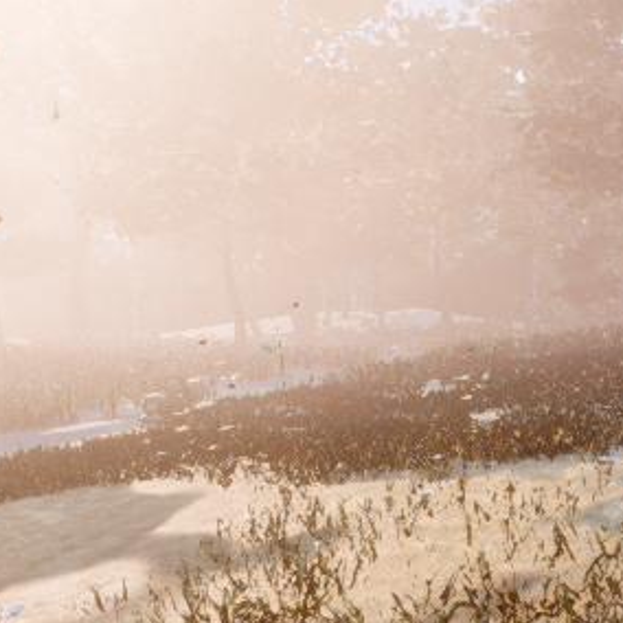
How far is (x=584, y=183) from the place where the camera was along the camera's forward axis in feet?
152

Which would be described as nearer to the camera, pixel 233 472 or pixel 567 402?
pixel 233 472

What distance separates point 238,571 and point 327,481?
3.28m

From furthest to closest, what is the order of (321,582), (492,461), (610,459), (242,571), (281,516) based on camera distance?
(492,461)
(281,516)
(610,459)
(242,571)
(321,582)

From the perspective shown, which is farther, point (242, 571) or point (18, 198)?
point (18, 198)

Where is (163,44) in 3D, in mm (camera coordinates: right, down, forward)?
(-8574, -16164, 49804)

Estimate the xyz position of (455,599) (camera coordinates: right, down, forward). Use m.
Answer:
(1.25, 2.54, 5.74)

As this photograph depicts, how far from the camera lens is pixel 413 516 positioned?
846 cm

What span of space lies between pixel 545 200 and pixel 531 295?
9.48m

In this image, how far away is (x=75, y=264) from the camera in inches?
2356

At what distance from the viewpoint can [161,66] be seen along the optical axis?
5067 centimetres

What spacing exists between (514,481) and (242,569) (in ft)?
12.2

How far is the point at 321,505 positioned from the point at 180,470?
4.36 metres

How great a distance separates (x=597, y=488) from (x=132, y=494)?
7.59 meters

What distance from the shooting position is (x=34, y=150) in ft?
254

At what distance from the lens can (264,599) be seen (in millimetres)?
7025

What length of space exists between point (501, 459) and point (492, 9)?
6676 cm

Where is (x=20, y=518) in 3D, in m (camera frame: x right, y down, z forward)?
(-4.32, 3.26, 11.40)

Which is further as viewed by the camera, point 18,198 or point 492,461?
point 18,198

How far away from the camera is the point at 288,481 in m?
11.5

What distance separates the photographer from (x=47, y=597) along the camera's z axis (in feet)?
27.7

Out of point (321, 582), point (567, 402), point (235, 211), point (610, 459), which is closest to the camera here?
point (321, 582)

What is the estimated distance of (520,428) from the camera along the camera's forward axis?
1106 centimetres
